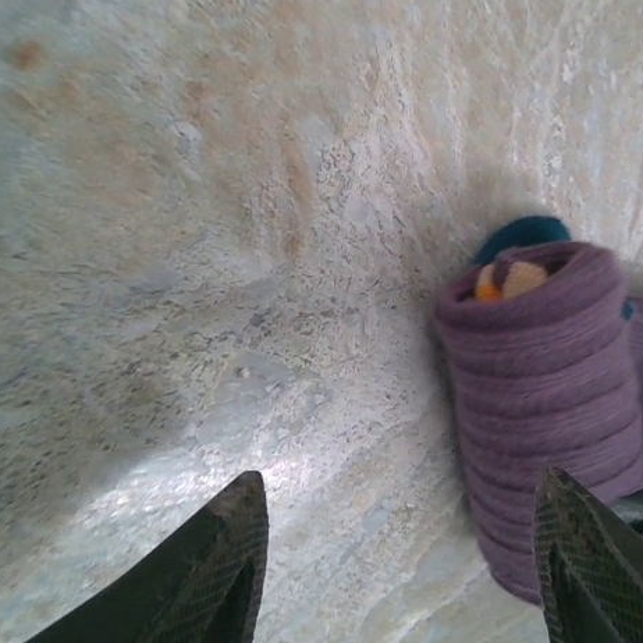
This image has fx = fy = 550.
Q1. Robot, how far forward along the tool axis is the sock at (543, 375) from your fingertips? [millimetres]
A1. 34

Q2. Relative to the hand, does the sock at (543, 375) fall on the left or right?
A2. right

